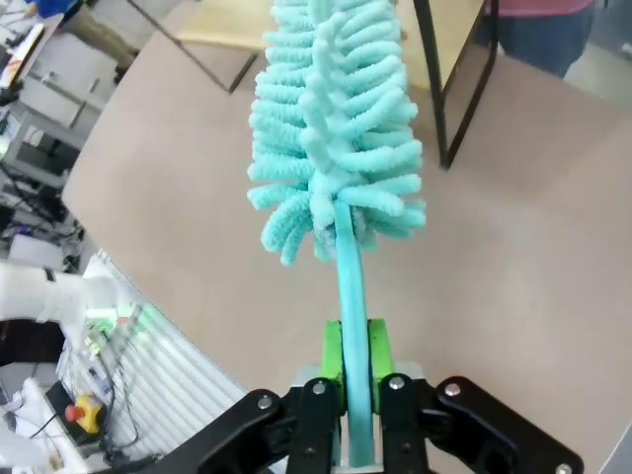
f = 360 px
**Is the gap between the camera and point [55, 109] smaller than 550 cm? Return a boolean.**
true

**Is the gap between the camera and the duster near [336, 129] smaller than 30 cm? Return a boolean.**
true

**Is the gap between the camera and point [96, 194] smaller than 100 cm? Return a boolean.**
true

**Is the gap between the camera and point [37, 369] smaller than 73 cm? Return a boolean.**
false

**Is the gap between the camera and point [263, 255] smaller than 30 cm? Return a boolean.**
false

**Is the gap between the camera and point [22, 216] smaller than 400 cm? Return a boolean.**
true

